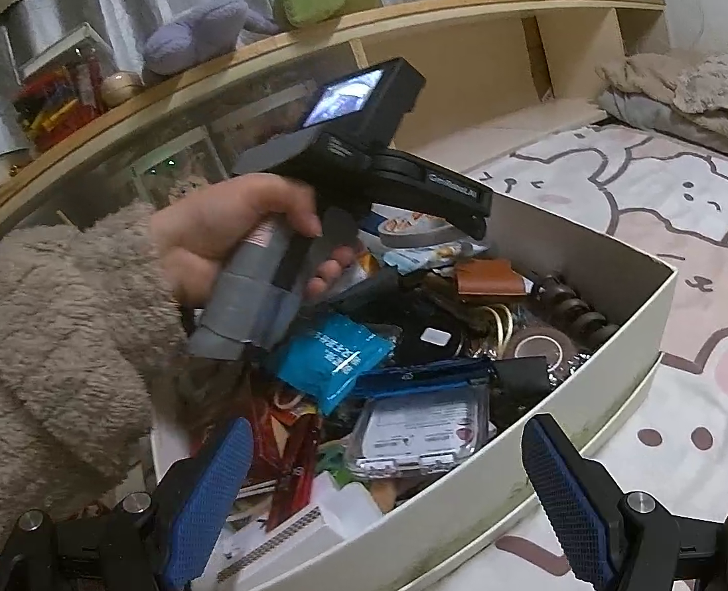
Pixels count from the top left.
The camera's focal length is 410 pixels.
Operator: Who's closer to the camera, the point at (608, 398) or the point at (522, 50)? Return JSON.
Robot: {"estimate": "point at (608, 398)"}
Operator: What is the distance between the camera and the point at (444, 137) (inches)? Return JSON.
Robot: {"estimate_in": 33.3}
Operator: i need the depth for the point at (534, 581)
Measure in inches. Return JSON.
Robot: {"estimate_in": 7.0}
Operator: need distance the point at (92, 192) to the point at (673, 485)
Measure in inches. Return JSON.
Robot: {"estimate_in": 29.7}
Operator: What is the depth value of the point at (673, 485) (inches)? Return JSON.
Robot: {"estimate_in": 7.5}
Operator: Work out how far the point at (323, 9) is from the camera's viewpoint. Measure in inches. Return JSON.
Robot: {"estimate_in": 16.2}
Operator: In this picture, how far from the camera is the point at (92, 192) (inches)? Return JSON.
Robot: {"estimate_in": 20.2}
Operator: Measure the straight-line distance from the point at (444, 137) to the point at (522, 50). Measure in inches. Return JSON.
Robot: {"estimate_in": 15.0}
